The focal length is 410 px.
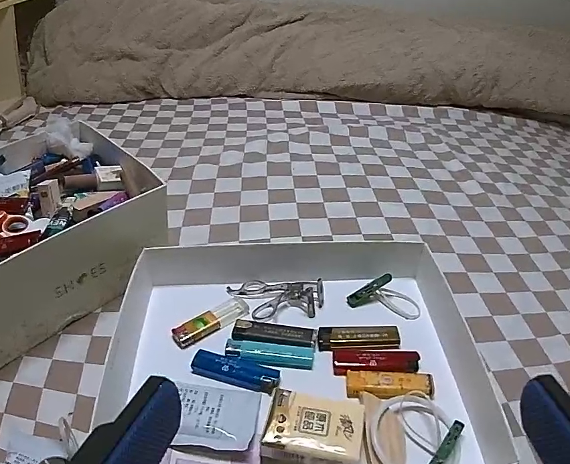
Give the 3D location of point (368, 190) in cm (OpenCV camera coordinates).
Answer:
(12.7, -6.5, 61.7)

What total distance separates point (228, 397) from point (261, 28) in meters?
0.879

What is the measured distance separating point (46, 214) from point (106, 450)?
0.416 meters

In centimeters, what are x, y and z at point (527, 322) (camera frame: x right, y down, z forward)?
(27.2, 10.1, 39.8)

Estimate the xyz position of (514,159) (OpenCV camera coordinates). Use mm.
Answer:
(466, -157, 742)

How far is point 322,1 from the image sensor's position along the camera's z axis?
42.35 inches

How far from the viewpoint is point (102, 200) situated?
0.431 m

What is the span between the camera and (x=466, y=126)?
0.862 meters

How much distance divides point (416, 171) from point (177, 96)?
58.4 centimetres

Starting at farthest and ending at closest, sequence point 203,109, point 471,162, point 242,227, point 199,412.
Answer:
point 203,109 → point 471,162 → point 242,227 → point 199,412

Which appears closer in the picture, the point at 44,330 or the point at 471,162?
the point at 44,330

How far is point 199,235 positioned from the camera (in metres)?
0.532

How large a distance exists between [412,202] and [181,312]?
14.62 inches

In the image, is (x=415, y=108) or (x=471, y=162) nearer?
(x=471, y=162)

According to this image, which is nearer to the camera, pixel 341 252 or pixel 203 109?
pixel 341 252

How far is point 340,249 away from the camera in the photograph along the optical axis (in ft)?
1.440

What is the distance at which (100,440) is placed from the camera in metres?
0.078

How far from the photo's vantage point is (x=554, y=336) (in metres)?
0.378

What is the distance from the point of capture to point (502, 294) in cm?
43.8

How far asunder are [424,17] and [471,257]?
79.6 cm

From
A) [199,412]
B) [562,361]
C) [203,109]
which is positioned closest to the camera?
[199,412]

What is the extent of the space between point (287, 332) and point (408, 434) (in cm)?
14.7

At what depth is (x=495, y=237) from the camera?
0.531 m
